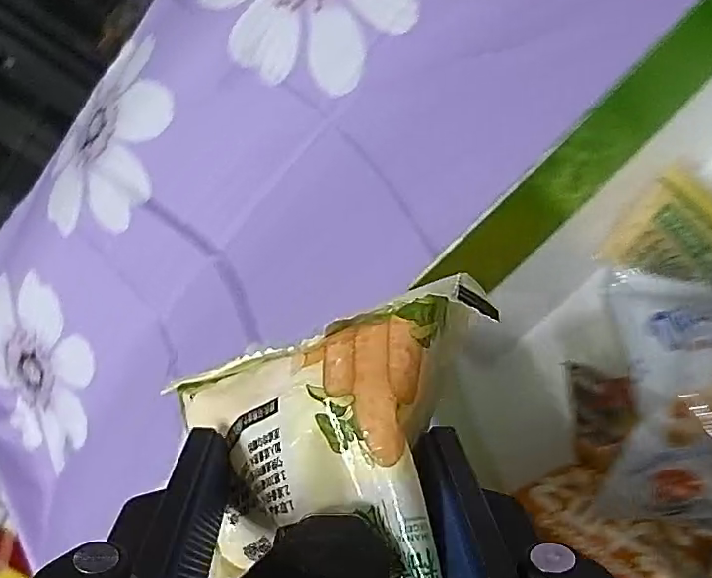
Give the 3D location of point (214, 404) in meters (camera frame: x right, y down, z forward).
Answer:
(-0.029, 0.024, 0.123)

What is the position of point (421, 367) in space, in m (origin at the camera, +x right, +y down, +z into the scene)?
(0.012, 0.014, 0.108)

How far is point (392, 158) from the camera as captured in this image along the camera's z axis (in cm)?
45.4

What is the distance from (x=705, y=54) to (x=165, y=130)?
1.673 feet

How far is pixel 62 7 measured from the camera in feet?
3.48

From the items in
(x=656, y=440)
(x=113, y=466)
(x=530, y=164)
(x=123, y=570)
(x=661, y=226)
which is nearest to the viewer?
(x=123, y=570)

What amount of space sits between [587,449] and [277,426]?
0.12 metres

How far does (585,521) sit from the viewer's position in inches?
6.67

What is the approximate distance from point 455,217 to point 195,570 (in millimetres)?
311

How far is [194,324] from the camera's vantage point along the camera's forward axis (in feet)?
1.86

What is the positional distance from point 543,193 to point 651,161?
0.05 m

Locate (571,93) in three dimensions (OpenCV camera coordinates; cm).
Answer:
(13.3, -11.9, 34.4)

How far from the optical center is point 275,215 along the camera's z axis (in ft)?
1.78

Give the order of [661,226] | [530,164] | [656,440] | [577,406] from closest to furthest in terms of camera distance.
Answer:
[656,440]
[577,406]
[661,226]
[530,164]

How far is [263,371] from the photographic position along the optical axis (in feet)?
0.39

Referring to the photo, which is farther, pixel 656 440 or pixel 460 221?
pixel 460 221

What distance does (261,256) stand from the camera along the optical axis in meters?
0.53

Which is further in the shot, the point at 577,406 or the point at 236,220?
the point at 236,220

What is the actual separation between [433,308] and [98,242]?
0.60 m

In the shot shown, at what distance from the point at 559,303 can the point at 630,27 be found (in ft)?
0.63

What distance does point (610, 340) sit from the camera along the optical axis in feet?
0.81

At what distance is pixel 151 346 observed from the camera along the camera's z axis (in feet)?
2.02

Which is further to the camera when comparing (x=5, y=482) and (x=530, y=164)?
(x=5, y=482)
